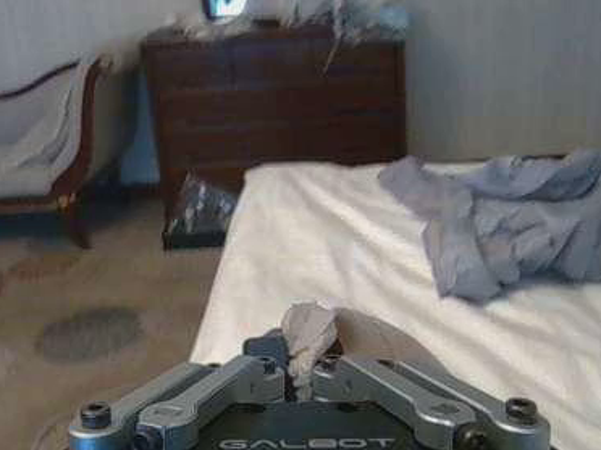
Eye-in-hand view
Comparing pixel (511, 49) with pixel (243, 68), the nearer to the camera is pixel (243, 68).
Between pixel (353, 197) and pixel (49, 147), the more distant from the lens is pixel (49, 147).
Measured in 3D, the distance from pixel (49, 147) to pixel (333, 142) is 1.27 m.
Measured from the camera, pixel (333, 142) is 2.91 m away.
